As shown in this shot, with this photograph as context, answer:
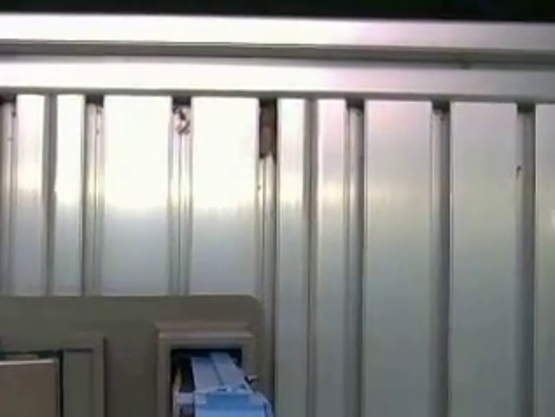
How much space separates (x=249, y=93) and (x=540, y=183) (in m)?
0.14

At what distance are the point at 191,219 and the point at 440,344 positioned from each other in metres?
0.13

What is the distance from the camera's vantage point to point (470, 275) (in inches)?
13.18

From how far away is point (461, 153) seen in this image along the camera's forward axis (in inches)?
13.36

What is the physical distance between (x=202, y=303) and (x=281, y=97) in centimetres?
10.2

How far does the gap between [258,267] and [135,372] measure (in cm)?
7.3

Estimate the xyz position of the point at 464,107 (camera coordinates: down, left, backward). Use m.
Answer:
(-0.046, -0.086, -0.341)

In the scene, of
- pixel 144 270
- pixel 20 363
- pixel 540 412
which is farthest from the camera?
pixel 540 412

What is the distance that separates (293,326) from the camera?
31.9 cm

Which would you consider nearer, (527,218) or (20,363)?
(20,363)

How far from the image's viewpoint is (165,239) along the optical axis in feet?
1.03

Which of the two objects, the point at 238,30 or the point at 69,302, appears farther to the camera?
the point at 238,30

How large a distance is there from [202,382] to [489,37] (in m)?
0.22

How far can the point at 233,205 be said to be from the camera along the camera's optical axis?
12.63 inches

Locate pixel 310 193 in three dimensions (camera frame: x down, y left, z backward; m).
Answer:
(-0.007, -0.015, -0.328)

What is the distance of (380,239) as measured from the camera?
330 millimetres

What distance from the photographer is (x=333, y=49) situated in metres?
0.33

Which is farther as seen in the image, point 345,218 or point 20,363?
point 345,218

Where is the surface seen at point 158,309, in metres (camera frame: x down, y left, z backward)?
(0.045, 0.053, -0.302)

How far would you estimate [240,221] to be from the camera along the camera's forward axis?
32.1 centimetres

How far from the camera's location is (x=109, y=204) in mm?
312

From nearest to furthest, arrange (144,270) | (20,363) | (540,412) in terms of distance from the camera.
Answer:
(20,363) < (144,270) < (540,412)
